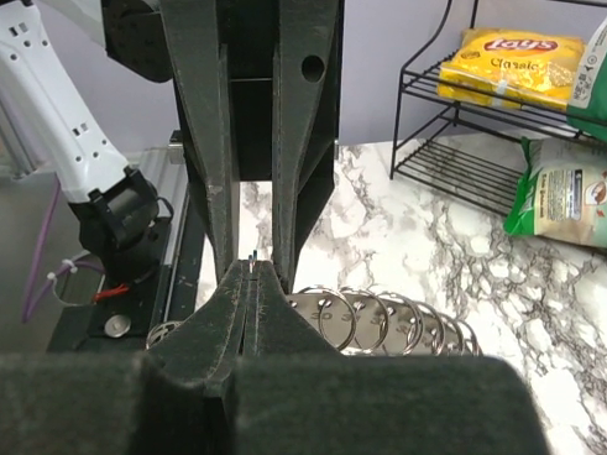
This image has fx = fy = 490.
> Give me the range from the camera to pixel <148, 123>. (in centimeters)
79.7 centimetres
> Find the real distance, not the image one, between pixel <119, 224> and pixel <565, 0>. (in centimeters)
67.2 centimetres
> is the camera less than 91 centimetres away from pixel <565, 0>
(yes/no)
yes
